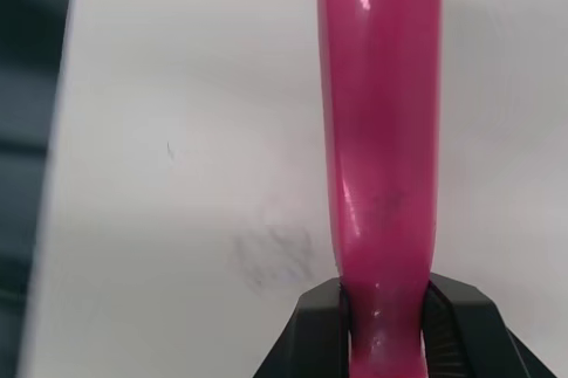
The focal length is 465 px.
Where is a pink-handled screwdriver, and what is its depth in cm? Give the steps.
Pixel: (377, 173)
Edges: (333, 243), (433, 243)
Size in the image = 433 - 333 = 100 px
Real size: about 1.9 cm
Depth = focal length * real size / size in the image = 465 * 1.9 / 100 = 8.8 cm
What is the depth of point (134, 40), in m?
0.12
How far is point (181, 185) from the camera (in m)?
0.13
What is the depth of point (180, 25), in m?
0.12
